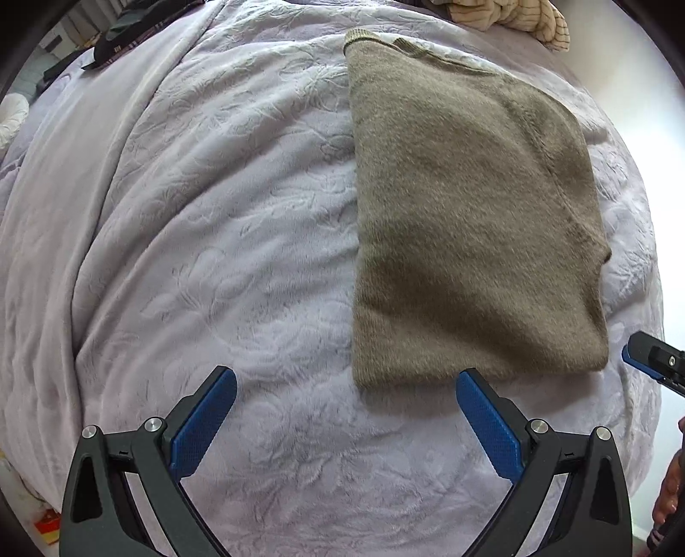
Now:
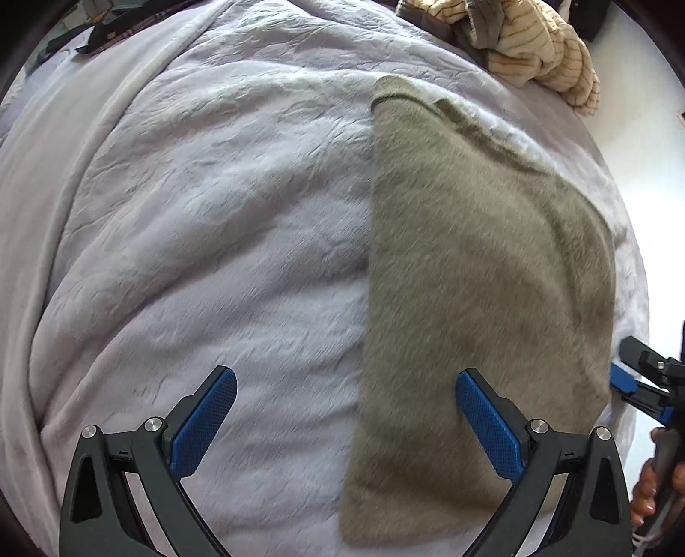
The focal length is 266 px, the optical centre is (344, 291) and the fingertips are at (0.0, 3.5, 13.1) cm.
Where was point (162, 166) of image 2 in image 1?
[195, 117]
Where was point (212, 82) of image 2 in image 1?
[223, 61]
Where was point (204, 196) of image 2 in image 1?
[231, 123]
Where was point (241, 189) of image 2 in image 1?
[258, 114]
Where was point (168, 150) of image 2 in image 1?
[198, 108]
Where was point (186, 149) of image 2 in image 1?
[213, 103]
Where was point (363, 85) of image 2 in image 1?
[339, 42]
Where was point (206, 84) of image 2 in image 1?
[219, 63]
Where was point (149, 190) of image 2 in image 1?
[186, 135]
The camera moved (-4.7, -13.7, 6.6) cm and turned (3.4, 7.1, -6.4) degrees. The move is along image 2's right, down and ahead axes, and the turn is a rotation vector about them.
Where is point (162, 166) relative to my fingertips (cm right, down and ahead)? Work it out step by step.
Match in image 1: (195, 117)
Lens distortion: too large to triangulate
Estimated depth ~ 14.3 cm
Right of the camera ~ -13.2 cm
Down from the camera ~ -9.1 cm
From the fingertips = (right, down, depth) - fingertips = (-13.2, -9.1, 14.3) - (0.0, 3.5, 13.1) = (-13.2, -12.6, 1.2) cm
Would closing now pinch that exact spot? no
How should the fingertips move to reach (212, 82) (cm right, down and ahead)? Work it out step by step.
Match in image 1: (223, 61)
Lens distortion: too large to triangulate
Estimated depth ~ 15.9 cm
Right of the camera ~ -11.9 cm
Down from the camera ~ -18.8 cm
From the fingertips = (right, down, depth) - fingertips = (-11.9, -18.8, 15.9) - (0.0, 3.5, 13.1) = (-11.9, -22.3, 2.8) cm
Would closing now pinch that exact spot? no
